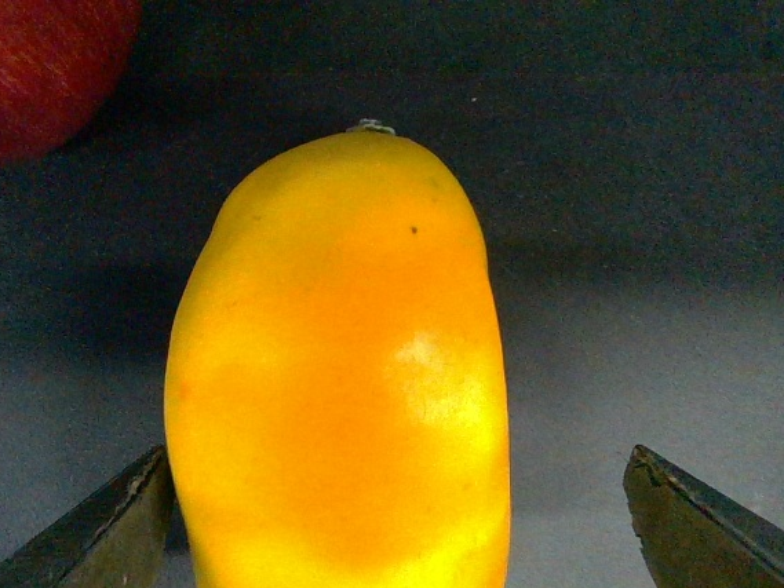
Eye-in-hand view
The lateral correction needed for the red apple is to the left.
The distance from the camera to the red apple comes out to 82 mm.
In the camera picture, the jaws need to travel toward the red apple by going up.
